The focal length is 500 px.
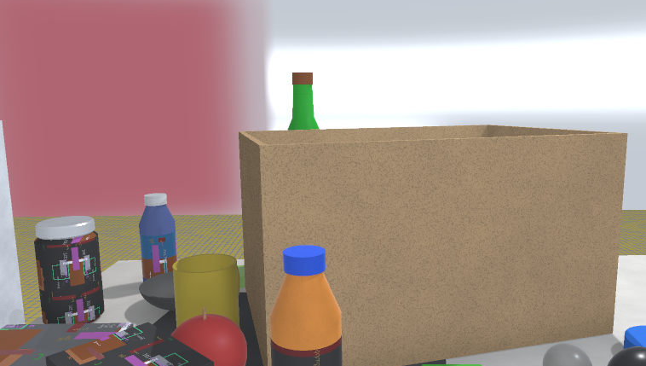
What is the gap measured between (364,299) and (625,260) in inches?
21.77

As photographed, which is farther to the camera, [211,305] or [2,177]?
[2,177]

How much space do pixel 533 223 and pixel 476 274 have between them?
79 millimetres

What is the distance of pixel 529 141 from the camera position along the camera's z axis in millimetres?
481

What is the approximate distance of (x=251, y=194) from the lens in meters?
0.519

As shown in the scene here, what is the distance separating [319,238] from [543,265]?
0.790 feet

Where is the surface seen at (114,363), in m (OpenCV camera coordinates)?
(-0.153, 0.132, 0.367)

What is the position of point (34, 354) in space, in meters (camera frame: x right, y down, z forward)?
(-0.276, 0.164, 0.481)

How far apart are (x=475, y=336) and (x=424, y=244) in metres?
0.116

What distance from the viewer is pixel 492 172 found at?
1.563ft

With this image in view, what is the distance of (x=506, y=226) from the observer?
48.9 cm

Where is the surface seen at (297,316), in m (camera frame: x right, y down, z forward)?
(-0.017, 0.089, 0.334)

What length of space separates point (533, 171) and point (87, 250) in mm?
501

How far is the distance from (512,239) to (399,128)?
273mm

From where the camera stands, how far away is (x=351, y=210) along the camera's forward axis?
1.471 feet

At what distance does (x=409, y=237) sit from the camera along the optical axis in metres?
0.466

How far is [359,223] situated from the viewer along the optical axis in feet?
1.483

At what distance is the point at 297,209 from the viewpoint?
0.436 m

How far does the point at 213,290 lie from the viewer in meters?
0.499
